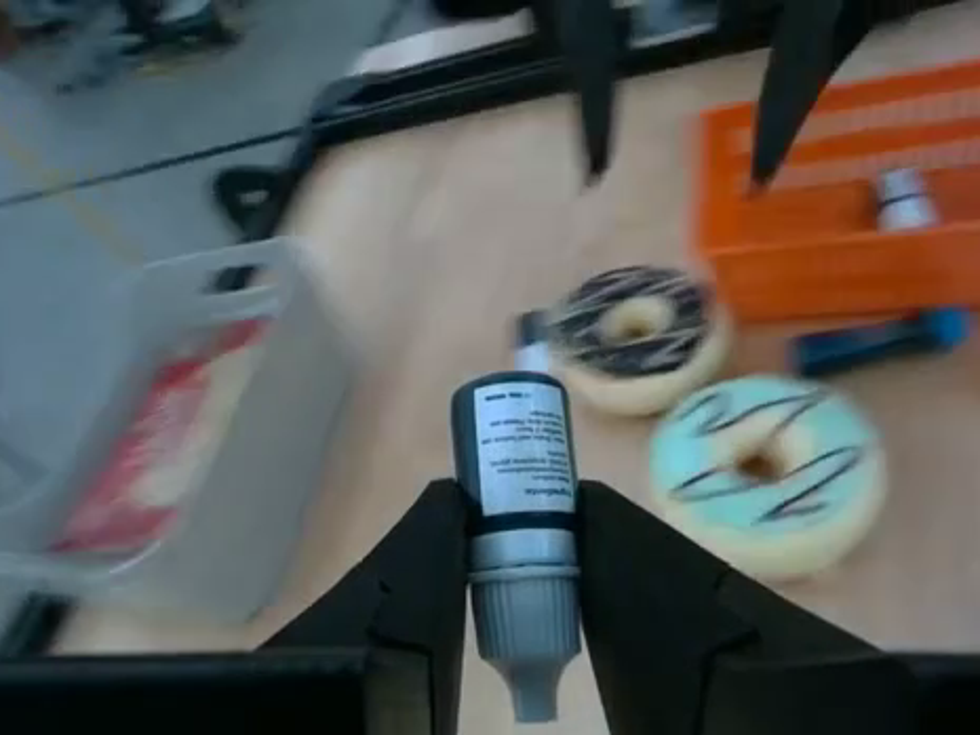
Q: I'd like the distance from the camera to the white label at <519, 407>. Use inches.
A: The white label at <519, 407> sits about 4.2 in away.
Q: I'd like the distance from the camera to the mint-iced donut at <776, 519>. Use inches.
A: The mint-iced donut at <776, 519> sits about 9.4 in away.
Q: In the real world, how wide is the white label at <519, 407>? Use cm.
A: Around 1.4 cm, I'd say.
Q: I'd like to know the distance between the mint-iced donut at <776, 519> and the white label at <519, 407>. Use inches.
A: Just about 6.8 in.
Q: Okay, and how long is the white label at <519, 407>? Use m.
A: 0.020 m.
